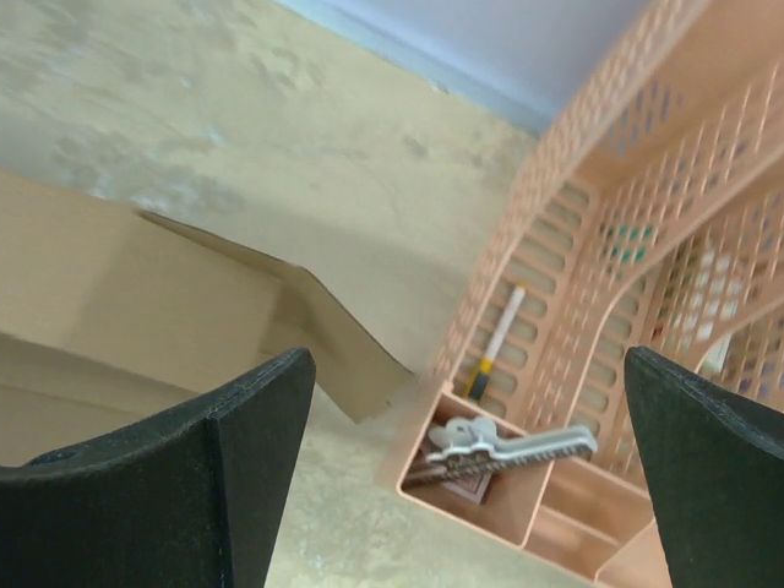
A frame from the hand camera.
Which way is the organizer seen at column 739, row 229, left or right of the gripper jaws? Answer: right
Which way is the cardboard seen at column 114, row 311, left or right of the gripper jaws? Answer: left
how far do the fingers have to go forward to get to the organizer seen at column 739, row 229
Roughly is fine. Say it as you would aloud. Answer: nine inches
